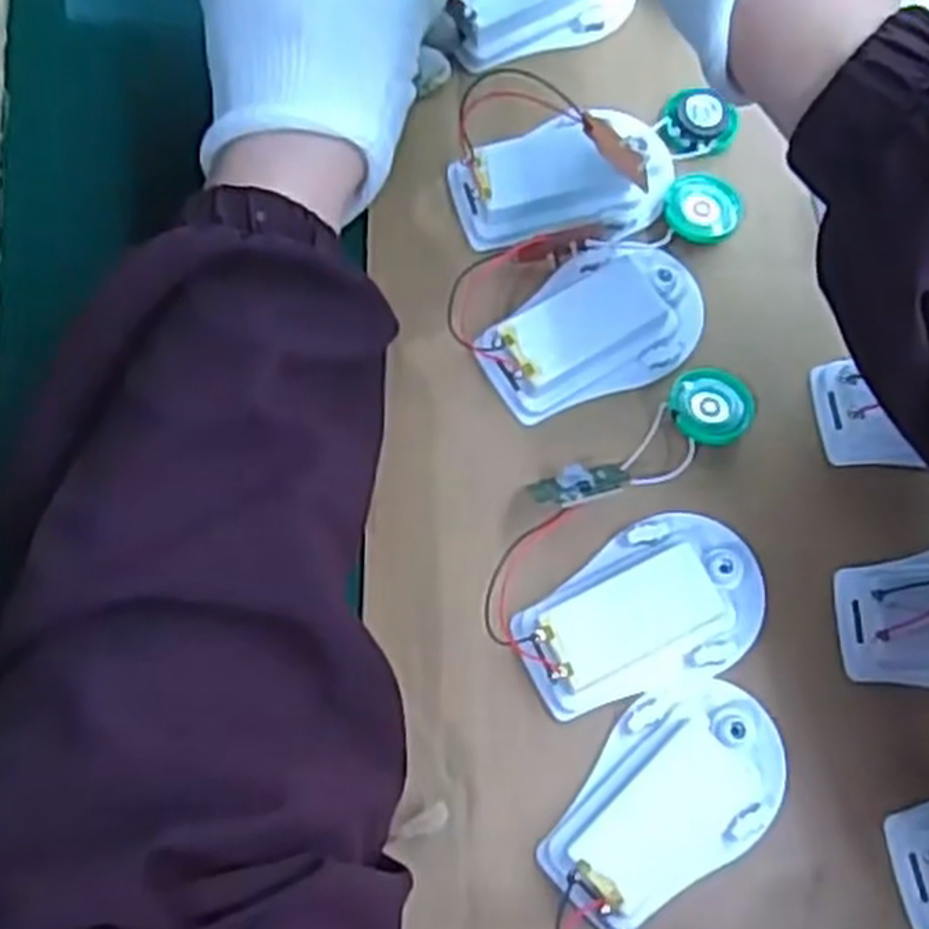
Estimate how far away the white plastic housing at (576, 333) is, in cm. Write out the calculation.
Endpoints: (488, 380), (693, 277)
Physical size ~ 8.0 cm
Apparent size = sqrt((693 - 488)**2 + (380 - 277)**2) = 229 px
Focal length ~ 1030 px
Depth = focal length * physical size / apparent size = 1030 * 8.0 / 229 = 36.0 cm
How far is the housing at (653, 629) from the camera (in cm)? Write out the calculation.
Endpoints: (517, 652), (762, 573)
Physical size ~ 8.1 cm
Apparent size = sqrt((762 - 517)**2 + (652 - 573)**2) = 257 px
Depth = focal length * physical size / apparent size = 1030 * 8.1 / 257 = 32.5 cm
